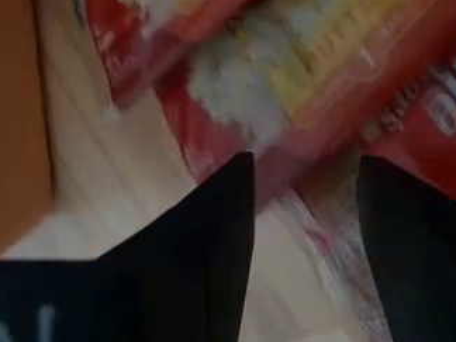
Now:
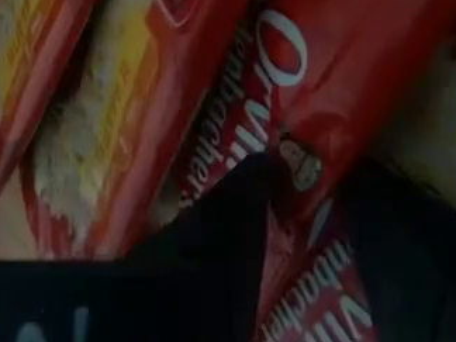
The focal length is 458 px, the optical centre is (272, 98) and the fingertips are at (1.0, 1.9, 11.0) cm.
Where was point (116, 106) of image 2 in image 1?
[355, 16]
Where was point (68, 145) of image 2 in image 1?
[252, 52]
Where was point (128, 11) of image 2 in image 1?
out of view
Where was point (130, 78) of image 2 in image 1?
out of view
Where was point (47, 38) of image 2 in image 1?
out of view
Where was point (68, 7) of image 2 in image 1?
out of view
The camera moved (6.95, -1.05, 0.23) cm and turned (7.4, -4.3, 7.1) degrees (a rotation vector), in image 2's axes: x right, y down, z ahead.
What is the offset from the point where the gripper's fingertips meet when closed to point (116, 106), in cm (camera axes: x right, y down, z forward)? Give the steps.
Match in image 1: (355, 16)
Lens distortion: small
Corrected for the turn = (355, 16) rotated by (-7.4, 4.3, -7.1) degrees = (382, 63)
Disparity in x = 382 - 116 = 266 px
Pixels from centre = 382 - 272 = 110 px
Depth = (focal length * move right - pixels from centre * move ahead) / disparity = (458 * 6.95 - 110 * 0.23) / 266 = (3183.1 - 25.3) / 266 = 3157.8 / 266 = 11.9 cm
Right of the camera = (x - centre x) * depth / focal length = (116 - 272) * 11.9 / 458 = -4.1 cm
Down from the camera = (y - centre y) * depth / focal length = (106 - 98) * 11.9 / 458 = 0.2 cm
From the fingertips = (right, down, depth) - fingertips = (-4.1, 0.2, 11.9) - (1.0, 1.9, 11.0) = (-5.1, -1.7, 0.9) cm
If I closed now, would that point be between the fingertips? no
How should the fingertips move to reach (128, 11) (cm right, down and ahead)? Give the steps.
Match in image 1: out of view, so can't triangulate
Depth ≈ 10.7 cm
Right of the camera = (x - centre x) * depth / focal length = (128 - 272) * 10.7 / 458 = -3.4 cm
Down from the camera = (y - centre y) * depth / focal length = (11 - 98) * 10.7 / 458 = -2.0 cm
From the fingertips = (right, down, depth) - fingertips = (-3.4, -2.0, 10.7) - (1.0, 1.9, 11.0) = (-4.4, -3.9, -0.3) cm
If I closed now, would that point be between the fingertips? no
